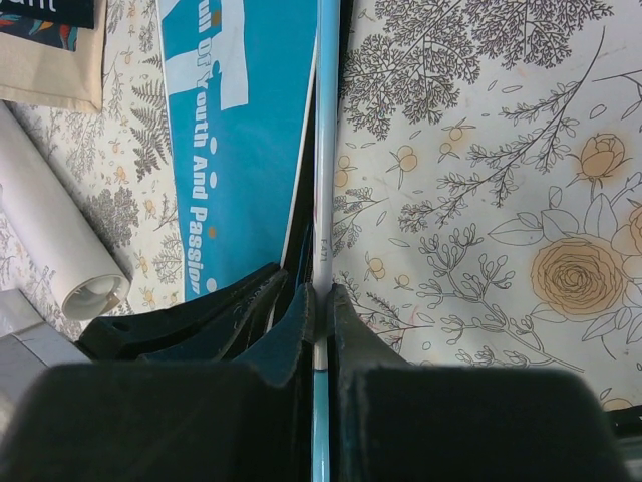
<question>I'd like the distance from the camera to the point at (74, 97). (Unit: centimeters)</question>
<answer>39.6</answer>
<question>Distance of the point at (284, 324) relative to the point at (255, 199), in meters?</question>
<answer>0.176</answer>
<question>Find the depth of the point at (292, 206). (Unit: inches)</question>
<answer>10.0</answer>
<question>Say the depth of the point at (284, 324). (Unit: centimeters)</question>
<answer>10.3</answer>
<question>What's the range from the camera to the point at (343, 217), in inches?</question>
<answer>10.1</answer>
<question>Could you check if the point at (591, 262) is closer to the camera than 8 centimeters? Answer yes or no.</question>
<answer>no</answer>
